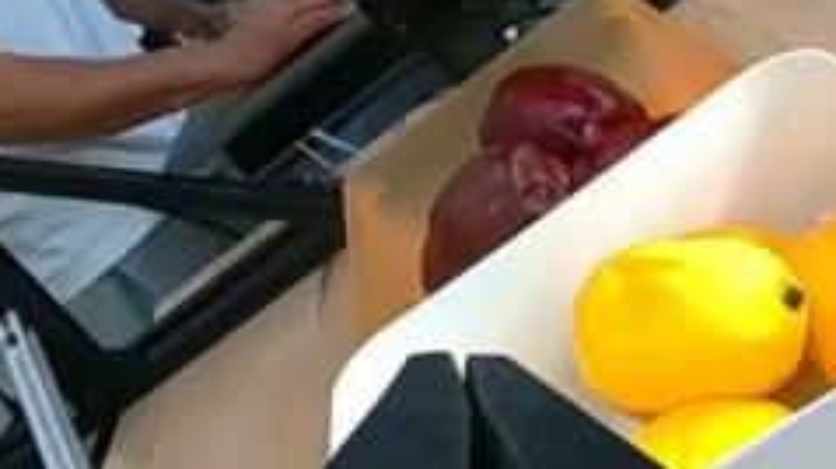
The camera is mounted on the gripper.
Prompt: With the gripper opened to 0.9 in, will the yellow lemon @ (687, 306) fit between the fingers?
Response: no

